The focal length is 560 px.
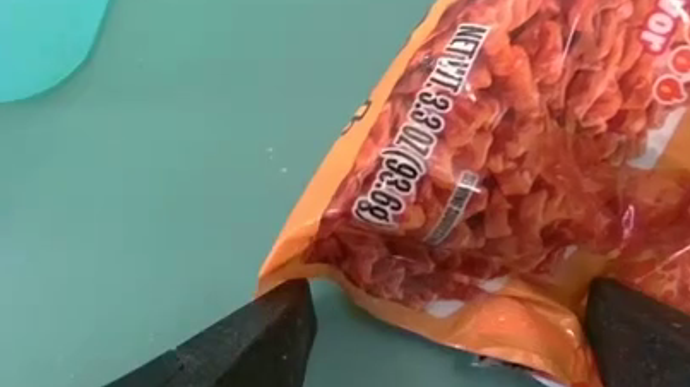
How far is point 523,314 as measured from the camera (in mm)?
94

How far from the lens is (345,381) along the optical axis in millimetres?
112

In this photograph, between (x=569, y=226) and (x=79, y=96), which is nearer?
(x=569, y=226)

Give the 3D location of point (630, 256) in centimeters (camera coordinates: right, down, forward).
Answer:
(4.9, 1.1, 9.1)

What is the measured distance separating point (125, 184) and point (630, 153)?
9.8cm

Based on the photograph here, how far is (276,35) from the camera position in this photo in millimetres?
131

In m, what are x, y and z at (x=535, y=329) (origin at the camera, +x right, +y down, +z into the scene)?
(0.033, 0.024, 0.093)

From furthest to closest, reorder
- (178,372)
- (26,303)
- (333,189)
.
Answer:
(26,303)
(333,189)
(178,372)

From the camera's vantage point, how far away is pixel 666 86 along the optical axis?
8.0cm

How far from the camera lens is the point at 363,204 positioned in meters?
0.089

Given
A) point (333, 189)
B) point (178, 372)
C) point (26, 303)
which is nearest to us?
point (178, 372)

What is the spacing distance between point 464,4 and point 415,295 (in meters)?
0.050

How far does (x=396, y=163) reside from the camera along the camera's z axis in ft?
0.285

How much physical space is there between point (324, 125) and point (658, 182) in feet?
0.226

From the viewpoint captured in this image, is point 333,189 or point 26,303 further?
point 26,303

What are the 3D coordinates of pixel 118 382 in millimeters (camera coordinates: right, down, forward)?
(-27, 23, 69)

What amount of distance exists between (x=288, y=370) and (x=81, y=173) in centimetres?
6.4

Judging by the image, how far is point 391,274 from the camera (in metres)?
0.096

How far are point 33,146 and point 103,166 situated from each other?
16mm

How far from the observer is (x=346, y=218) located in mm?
90

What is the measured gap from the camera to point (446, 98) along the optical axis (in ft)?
0.281

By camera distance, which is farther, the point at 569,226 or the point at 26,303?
the point at 26,303
